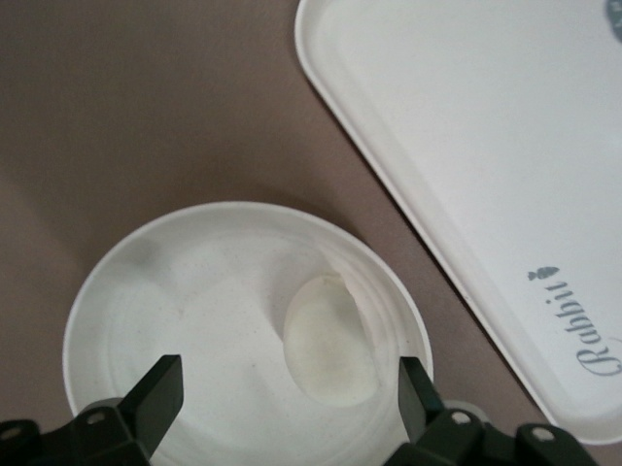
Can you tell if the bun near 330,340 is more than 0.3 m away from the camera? no
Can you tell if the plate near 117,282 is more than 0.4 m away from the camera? no
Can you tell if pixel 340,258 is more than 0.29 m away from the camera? no
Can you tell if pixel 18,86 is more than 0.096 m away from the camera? yes
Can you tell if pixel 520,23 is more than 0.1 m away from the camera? yes
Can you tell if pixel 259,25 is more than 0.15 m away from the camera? yes
